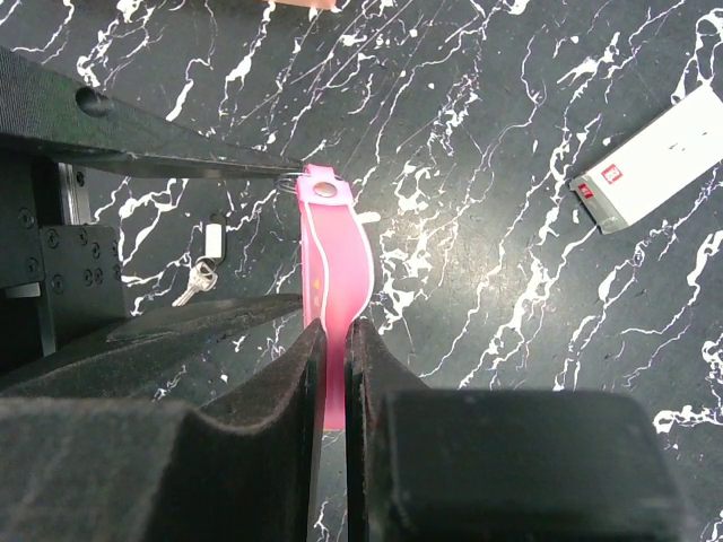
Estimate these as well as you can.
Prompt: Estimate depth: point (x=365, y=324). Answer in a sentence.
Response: From where the picture was taken, point (x=365, y=324) is about 13.4 cm away.

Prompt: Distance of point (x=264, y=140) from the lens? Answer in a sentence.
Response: From the lens, point (x=264, y=140) is about 39.4 cm away.

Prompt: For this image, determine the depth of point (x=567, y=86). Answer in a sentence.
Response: The camera is separated from point (x=567, y=86) by 37.4 cm.

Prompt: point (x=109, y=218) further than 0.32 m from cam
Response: yes

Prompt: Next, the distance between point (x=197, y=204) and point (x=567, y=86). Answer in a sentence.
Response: Between point (x=197, y=204) and point (x=567, y=86), the distance is 33.9 cm.

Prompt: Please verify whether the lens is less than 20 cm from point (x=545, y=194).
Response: no

